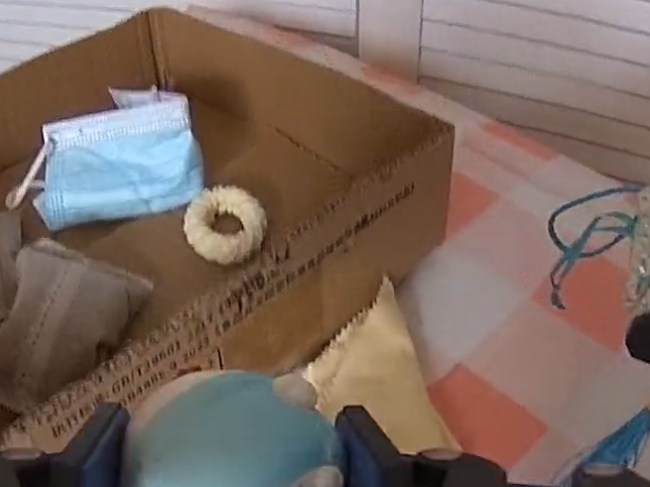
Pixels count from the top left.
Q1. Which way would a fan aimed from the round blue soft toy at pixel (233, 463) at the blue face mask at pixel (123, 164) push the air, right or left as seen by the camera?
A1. left

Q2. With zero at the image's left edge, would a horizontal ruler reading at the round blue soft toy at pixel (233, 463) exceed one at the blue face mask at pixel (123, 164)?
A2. yes

